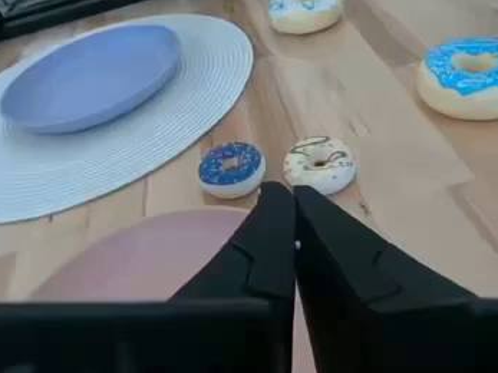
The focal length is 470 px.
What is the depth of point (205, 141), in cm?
38.6
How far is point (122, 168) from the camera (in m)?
0.38
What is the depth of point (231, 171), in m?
0.32
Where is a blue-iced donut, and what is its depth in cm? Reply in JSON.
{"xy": [231, 171], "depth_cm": 32.4}
